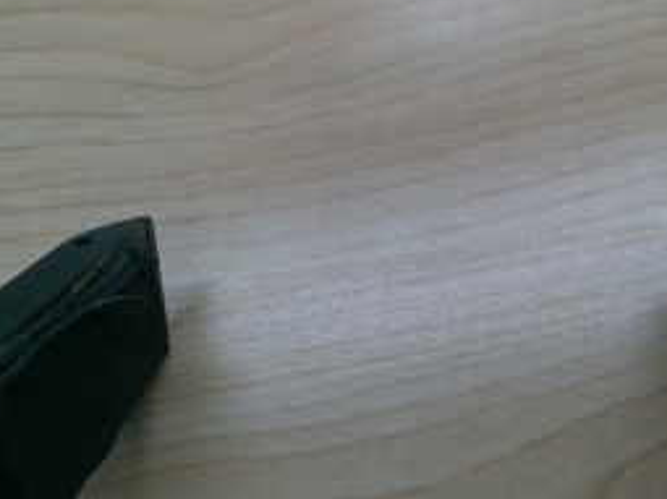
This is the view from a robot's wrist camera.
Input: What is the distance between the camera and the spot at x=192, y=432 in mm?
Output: Approximately 96 millimetres
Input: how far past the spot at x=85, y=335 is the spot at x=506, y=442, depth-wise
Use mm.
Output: Approximately 21 millimetres
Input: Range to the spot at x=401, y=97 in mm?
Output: Approximately 116 millimetres
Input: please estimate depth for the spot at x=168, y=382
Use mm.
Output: Approximately 99 millimetres
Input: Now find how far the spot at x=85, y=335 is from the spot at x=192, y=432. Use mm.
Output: Approximately 34 millimetres
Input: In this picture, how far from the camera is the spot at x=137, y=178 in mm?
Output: Approximately 114 millimetres
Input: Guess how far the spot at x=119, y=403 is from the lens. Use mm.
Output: Approximately 76 millimetres
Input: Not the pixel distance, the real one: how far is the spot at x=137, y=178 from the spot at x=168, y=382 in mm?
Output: Approximately 40 millimetres
